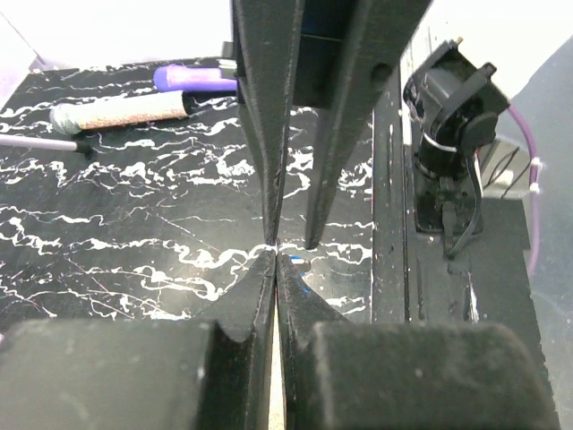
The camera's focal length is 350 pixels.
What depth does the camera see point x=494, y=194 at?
That's 40.8 centimetres.

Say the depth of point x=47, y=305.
Estimated at 43.6 centimetres.

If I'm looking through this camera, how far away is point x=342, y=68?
Point x=342, y=68 sits about 13.5 centimetres away.

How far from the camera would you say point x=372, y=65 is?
Maybe 12.5 centimetres.

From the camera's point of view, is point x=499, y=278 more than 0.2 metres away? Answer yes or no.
yes

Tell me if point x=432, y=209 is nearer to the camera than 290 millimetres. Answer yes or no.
no

